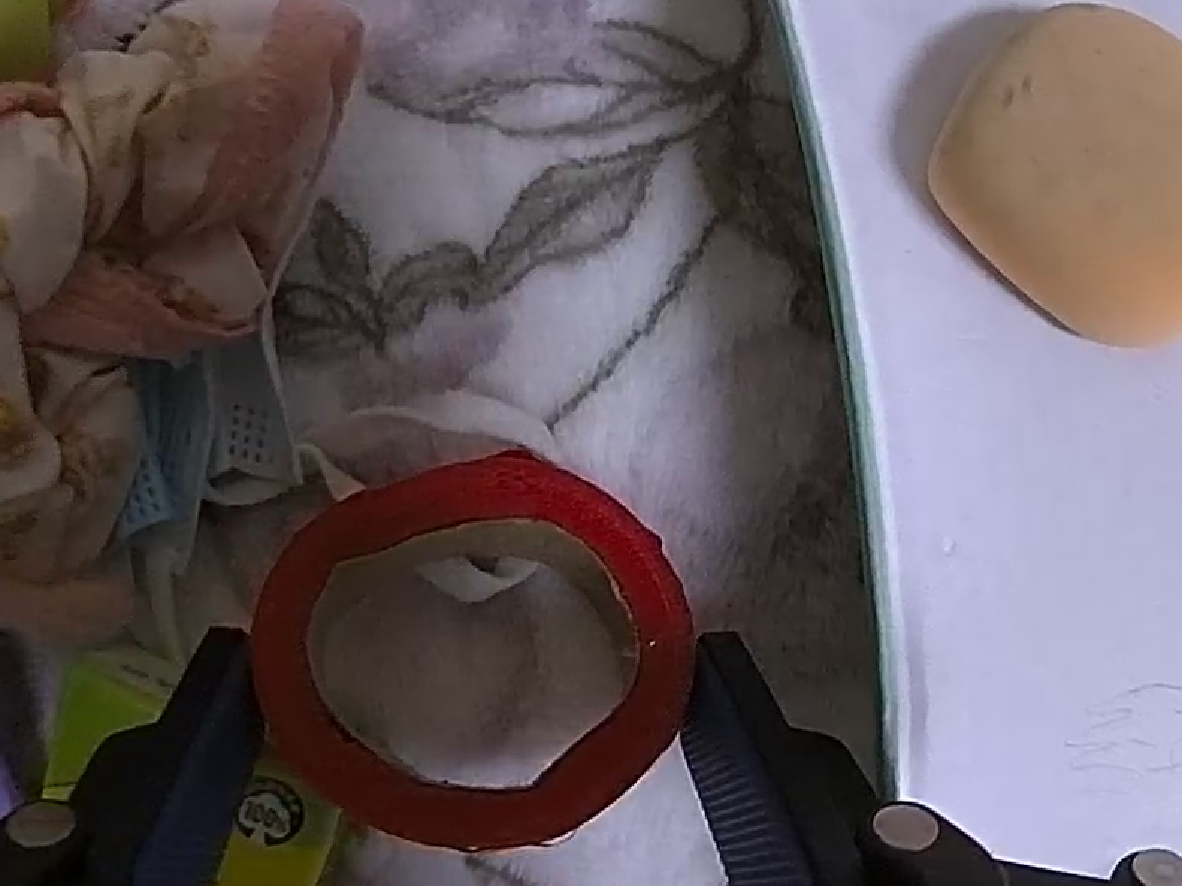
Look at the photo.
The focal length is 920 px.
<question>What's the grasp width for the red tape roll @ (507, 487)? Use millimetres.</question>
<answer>Approx. 55 mm</answer>
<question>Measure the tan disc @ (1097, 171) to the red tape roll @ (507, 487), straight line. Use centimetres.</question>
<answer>Approx. 9.0 cm</answer>
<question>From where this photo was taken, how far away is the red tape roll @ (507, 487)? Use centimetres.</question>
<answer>Approx. 11.9 cm</answer>
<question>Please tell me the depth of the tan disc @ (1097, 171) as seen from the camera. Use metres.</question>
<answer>Approx. 0.096 m</answer>
